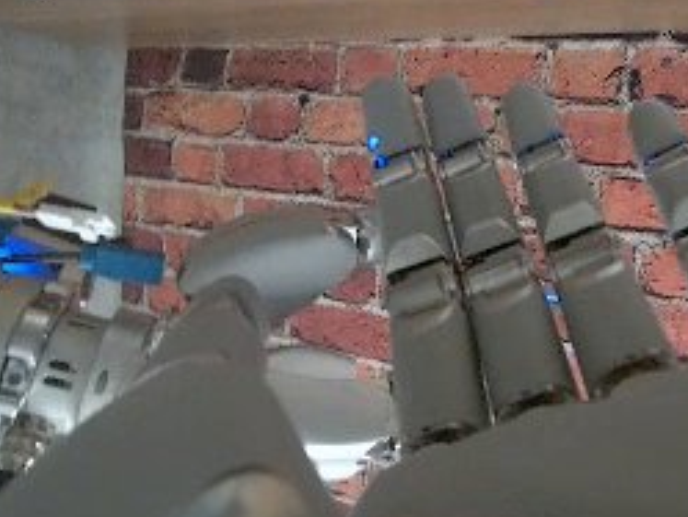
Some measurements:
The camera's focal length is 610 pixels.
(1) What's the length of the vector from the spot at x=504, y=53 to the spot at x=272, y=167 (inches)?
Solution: about 15.0 inches
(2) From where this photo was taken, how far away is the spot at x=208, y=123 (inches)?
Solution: about 39.7 inches
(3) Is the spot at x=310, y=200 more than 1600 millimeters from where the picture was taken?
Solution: no
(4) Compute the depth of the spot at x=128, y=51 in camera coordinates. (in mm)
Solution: about 1087 millimeters
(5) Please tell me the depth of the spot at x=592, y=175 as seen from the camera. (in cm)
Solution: about 70.5 centimeters
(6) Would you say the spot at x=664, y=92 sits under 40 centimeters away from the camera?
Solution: no
